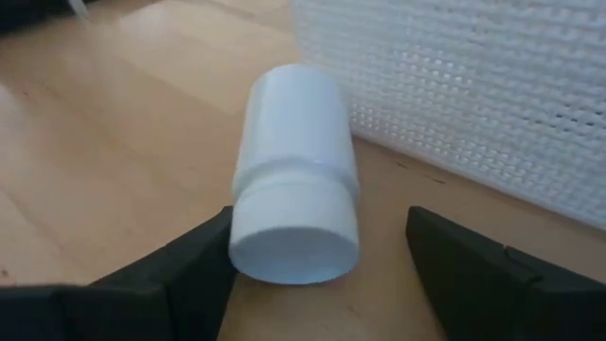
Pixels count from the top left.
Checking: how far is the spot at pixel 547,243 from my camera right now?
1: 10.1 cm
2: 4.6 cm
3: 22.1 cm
1
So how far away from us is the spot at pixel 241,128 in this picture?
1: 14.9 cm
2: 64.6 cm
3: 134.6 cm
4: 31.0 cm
1
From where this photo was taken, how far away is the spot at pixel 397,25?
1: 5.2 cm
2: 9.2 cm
2
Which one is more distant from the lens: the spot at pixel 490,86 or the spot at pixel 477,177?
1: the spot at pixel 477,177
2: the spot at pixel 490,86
1
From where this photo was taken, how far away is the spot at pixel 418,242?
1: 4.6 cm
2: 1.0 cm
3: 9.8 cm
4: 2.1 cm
3
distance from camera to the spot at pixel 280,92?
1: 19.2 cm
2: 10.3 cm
2
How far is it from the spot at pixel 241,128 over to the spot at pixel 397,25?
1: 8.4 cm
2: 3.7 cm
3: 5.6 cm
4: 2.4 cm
1
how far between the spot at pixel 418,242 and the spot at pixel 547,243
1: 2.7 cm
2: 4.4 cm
2
